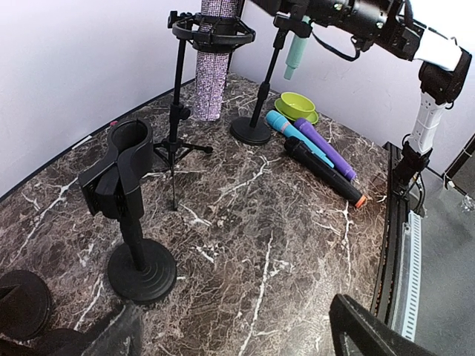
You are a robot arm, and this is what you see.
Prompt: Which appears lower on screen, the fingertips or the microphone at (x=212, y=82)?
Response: the fingertips

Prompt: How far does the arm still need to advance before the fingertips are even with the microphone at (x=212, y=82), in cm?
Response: 25.0

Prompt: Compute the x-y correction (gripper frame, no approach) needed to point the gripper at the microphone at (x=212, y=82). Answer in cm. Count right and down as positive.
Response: [-2.6, -7.5]

